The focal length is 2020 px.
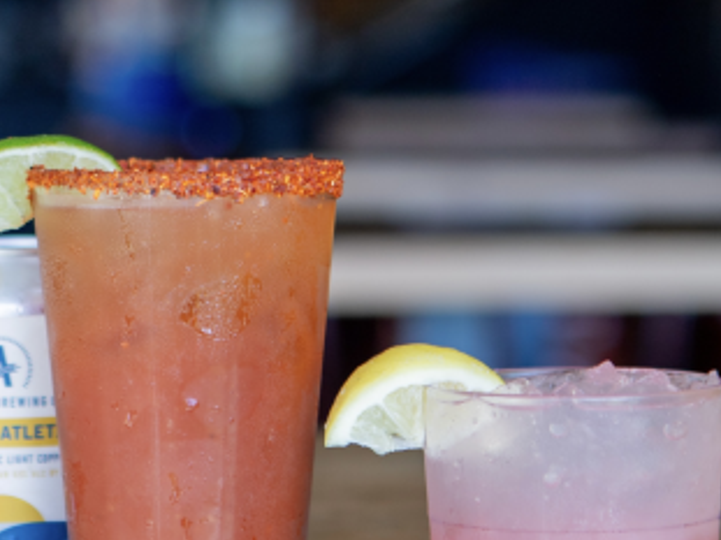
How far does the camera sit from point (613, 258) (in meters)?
2.79

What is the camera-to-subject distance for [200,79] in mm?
10461

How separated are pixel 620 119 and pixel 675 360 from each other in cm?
276

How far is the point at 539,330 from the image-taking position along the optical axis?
3655 millimetres

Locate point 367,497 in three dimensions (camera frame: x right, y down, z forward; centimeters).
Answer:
(0, 14, 122)

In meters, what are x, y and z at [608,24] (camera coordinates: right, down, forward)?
(1.30, -1.29, 10.52)

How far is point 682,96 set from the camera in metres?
10.1

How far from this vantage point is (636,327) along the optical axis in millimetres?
3515

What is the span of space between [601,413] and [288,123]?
21.8 ft

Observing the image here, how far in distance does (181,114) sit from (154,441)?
23.3 ft

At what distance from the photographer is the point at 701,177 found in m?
3.66

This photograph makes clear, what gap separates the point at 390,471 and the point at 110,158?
0.59 m

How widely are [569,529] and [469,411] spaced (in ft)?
0.18

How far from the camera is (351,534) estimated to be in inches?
43.2

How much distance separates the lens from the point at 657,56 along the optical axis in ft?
34.4

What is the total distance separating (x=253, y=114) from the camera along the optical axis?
7499mm

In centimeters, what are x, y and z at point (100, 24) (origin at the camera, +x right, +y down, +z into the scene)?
(-122, -116, 952)

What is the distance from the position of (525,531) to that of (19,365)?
23cm
